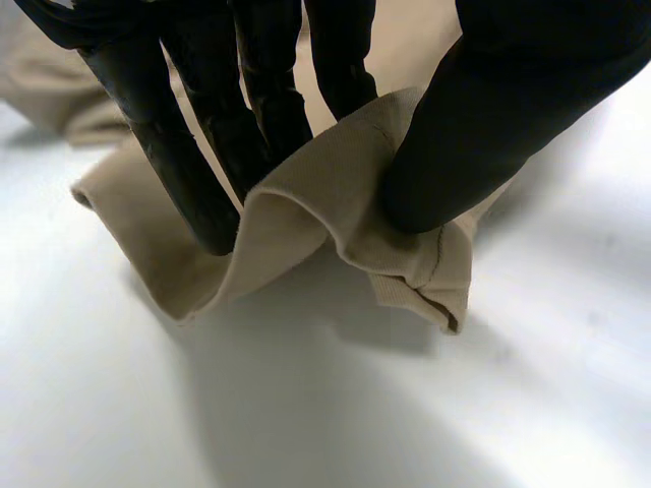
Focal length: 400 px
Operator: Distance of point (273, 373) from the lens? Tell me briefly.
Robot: Point (273, 373) has a depth from the camera of 12.7 cm.
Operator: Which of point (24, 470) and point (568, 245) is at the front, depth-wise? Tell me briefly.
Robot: Point (24, 470) and point (568, 245) differ in depth, and the closer of them is point (24, 470).
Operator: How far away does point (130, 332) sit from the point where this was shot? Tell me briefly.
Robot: The distance from the camera to point (130, 332) is 15.4 cm.
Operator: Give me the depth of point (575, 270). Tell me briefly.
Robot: Point (575, 270) appears at a camera distance of 13.2 cm.
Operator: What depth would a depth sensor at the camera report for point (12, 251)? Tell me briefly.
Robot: Along the camera's viewing axis, point (12, 251) is 22.1 cm out.
